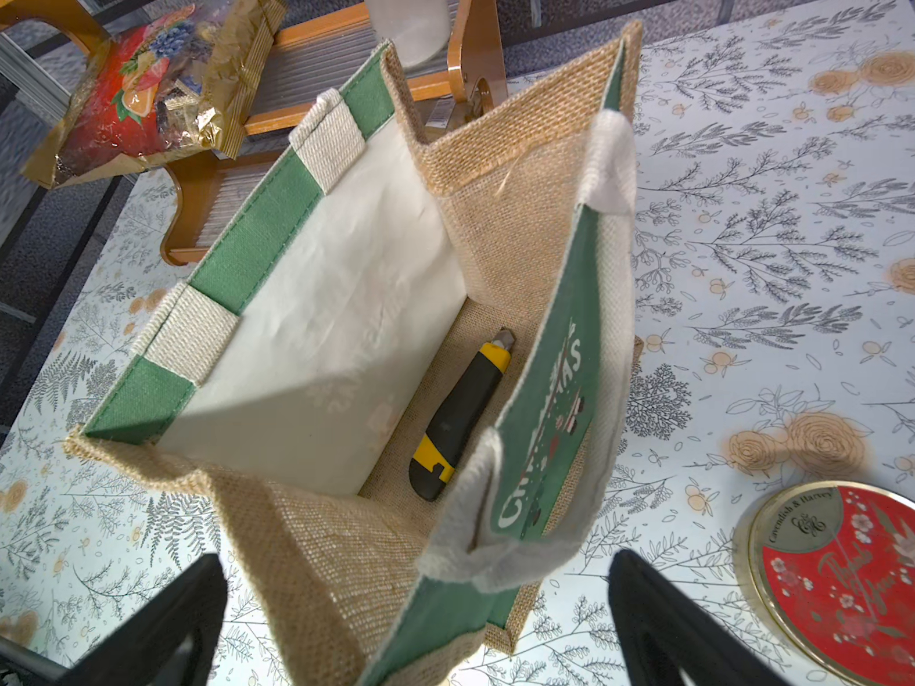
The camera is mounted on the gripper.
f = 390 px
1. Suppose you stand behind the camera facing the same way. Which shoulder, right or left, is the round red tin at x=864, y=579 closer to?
Right.
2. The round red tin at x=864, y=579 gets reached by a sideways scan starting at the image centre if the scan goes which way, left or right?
Right.
